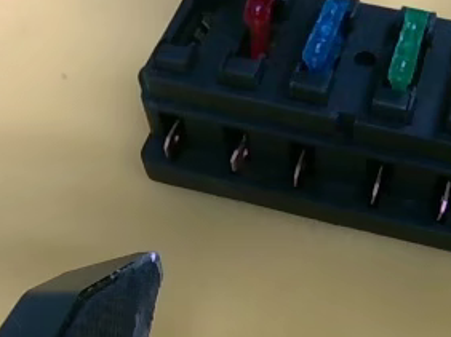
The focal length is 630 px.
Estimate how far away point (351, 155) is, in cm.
14.2
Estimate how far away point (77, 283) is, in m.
0.08
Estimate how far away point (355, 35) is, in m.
0.15
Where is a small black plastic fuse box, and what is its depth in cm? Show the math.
Pixel: (331, 146)
Endpoints: (345, 224), (397, 10)
Span in pixels = √((397 - 345)² + (224 - 10)²) = 220 px
Physical span ≈ 5.3 cm
Depth = focal length · physical span / span in pixels = 630 · 5.3 / 220 = 15.2 cm
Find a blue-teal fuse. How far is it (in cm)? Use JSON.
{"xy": [323, 45], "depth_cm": 14.0}
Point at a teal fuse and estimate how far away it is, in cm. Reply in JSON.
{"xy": [416, 18], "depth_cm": 14.3}
